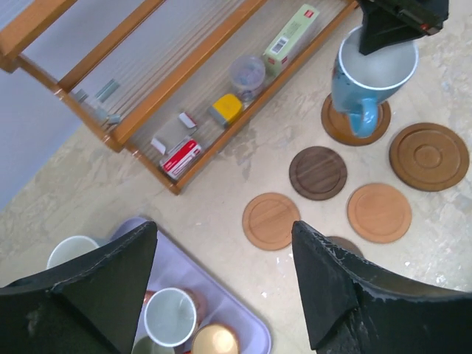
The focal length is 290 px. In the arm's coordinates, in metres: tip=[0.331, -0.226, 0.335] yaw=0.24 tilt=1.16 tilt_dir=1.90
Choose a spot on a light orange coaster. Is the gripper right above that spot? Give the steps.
Light orange coaster: pixel (379, 210)
Where the gripper would land: (272, 258)
Offset right in the image: about 0.165 m
Offset up in the image: about 0.067 m
Image right, in the arm's axes = (cos(yaw), sin(yaw)) = (cos(0.24), sin(0.24)) = (0.971, 0.238)
Image up, in the arm's axes = (-sin(yaw), cos(yaw)) = (-0.238, 0.971)
Move = offset right * image right + offset up * image up = 0.165 * (0.971, 0.238) + 0.067 * (-0.238, 0.971) = (0.144, 0.104) m
Target = tip + move = (0.331, -0.226) + (0.144, 0.104) = (0.475, -0.122) m
Distance to move = sqrt(0.144^2 + 0.104^2) = 0.178 m
Lined up (within 0.02 m)? 0.178 >= 0.02, so no
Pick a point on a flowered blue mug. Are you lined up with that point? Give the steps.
Flowered blue mug: pixel (352, 96)
Where the gripper would land: (272, 258)
Offset right in the image: about 0.110 m
Offset up in the image: about 0.166 m
Image right, in the arm's axes = (cos(yaw), sin(yaw)) = (cos(0.24), sin(0.24)) = (0.971, 0.238)
Image up, in the arm's axes = (-sin(yaw), cos(yaw)) = (-0.238, 0.971)
Move = offset right * image right + offset up * image up = 0.110 * (0.971, 0.238) + 0.166 * (-0.238, 0.971) = (0.067, 0.187) m
Target = tip + move = (0.331, -0.226) + (0.067, 0.187) = (0.398, -0.039) m
Distance to move = sqrt(0.067^2 + 0.187^2) = 0.199 m
Lined up (within 0.02 m)? 0.199 >= 0.02, so no
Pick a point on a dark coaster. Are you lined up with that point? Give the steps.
Dark coaster: pixel (318, 171)
Where the gripper would land: (272, 258)
Offset right in the image: about 0.081 m
Offset up in the image: about 0.133 m
Image right, in the arm's axes = (cos(yaw), sin(yaw)) = (cos(0.24), sin(0.24)) = (0.971, 0.238)
Image up, in the arm's axes = (-sin(yaw), cos(yaw)) = (-0.238, 0.971)
Move = offset right * image right + offset up * image up = 0.081 * (0.971, 0.238) + 0.133 * (-0.238, 0.971) = (0.047, 0.148) m
Target = tip + move = (0.331, -0.226) + (0.047, 0.148) = (0.378, -0.078) m
Distance to move = sqrt(0.047^2 + 0.148^2) = 0.155 m
Lined up (within 0.02 m)? 0.155 >= 0.02, so no
